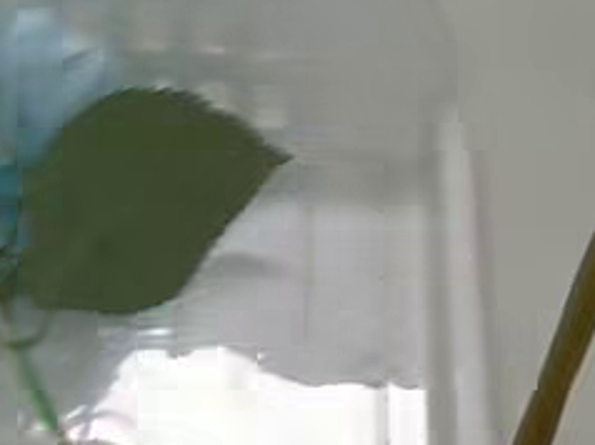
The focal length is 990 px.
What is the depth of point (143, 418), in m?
0.382
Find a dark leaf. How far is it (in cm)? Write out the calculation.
Pixel: (128, 201)
Endpoints: (44, 305), (204, 106)
Apparent span = sqrt((204 - 44)^2 + (305 - 106)^2) = 255 px
Real span ≈ 9.5 cm
Distance = focal length * real span / apparent span = 990 * 9.5 / 255 = 36.9 cm
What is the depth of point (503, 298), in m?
0.436
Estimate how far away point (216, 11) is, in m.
0.397
